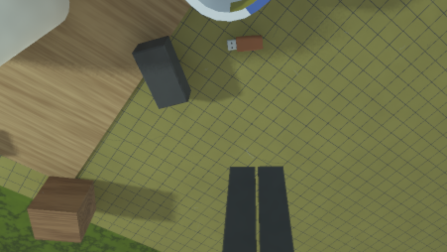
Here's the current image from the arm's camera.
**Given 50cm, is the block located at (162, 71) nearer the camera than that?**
yes

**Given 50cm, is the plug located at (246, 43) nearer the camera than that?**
yes

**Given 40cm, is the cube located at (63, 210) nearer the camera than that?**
yes

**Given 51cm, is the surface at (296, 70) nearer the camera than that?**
yes

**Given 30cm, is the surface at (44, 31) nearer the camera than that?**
yes

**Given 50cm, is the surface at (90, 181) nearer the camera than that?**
yes

